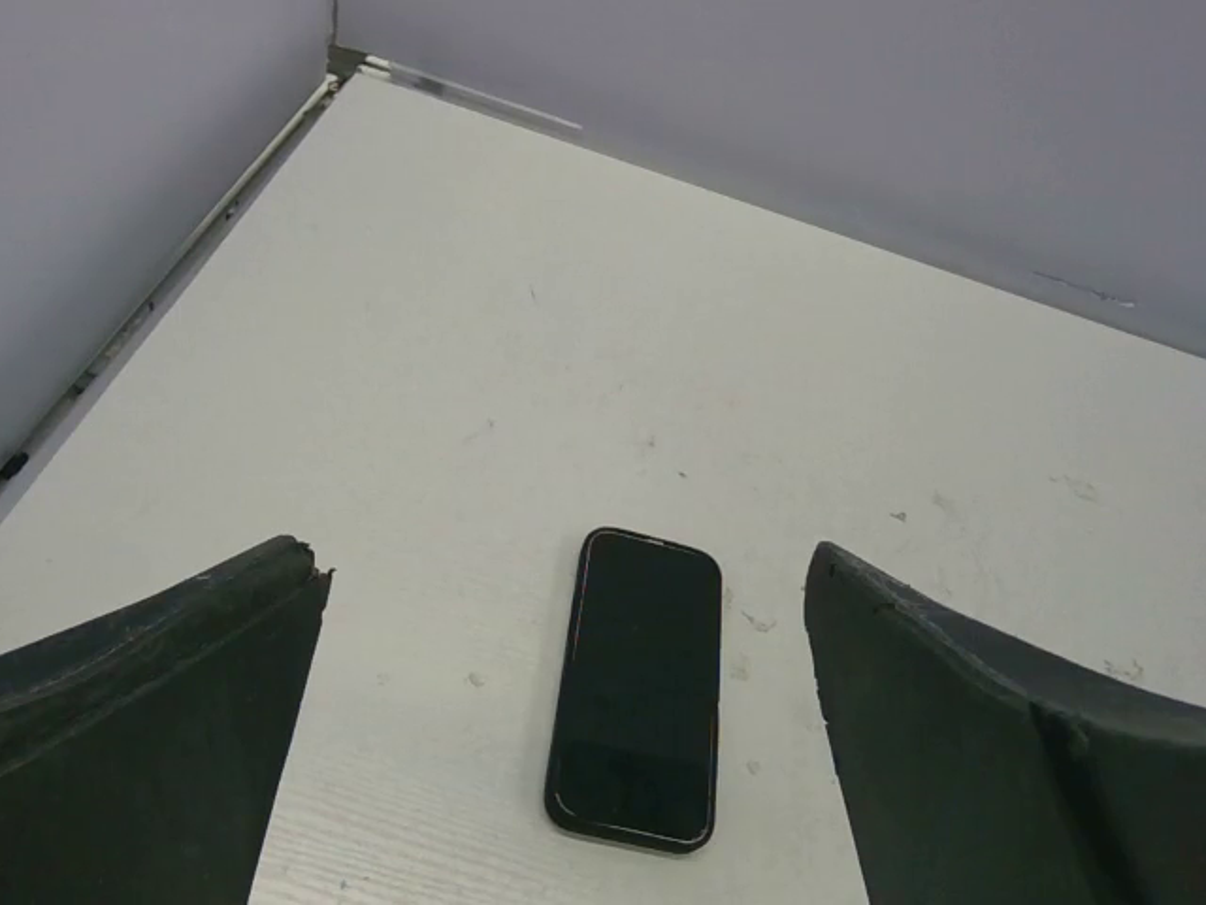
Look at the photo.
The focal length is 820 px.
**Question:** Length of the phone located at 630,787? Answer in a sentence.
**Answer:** Judging from the image, the phone located at 630,787 is about 5.9 inches long.

